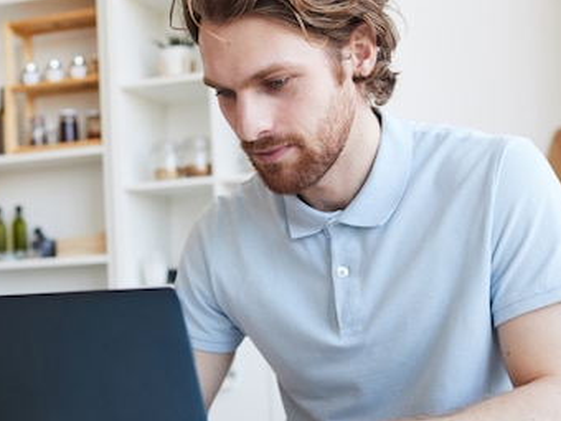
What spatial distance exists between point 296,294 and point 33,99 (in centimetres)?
291

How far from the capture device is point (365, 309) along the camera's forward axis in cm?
134

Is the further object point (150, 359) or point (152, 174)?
point (152, 174)

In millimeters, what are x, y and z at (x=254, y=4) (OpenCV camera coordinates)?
(-35, -280, 1316)

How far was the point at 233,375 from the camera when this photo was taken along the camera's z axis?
11.1 feet

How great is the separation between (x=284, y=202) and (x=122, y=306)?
2.50 ft

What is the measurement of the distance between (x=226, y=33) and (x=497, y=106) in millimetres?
2385

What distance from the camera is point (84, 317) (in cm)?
73

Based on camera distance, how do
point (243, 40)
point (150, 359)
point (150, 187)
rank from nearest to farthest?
point (150, 359) → point (243, 40) → point (150, 187)

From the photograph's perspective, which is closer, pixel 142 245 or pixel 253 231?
pixel 253 231

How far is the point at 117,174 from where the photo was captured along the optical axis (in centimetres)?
356

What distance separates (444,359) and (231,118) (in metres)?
0.45

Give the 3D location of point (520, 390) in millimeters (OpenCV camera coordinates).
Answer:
(274, 205, 1098)

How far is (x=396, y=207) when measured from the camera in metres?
1.37

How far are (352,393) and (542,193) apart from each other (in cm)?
38

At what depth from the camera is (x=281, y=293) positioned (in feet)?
4.58

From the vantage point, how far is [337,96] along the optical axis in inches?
54.4

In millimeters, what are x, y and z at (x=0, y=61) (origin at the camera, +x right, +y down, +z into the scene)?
(-1211, -642, 4155)

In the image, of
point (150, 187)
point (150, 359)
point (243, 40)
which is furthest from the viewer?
point (150, 187)

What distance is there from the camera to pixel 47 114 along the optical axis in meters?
4.02

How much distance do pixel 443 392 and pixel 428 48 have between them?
2481 millimetres

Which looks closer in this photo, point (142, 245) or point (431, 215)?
point (431, 215)

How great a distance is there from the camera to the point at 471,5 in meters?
3.58
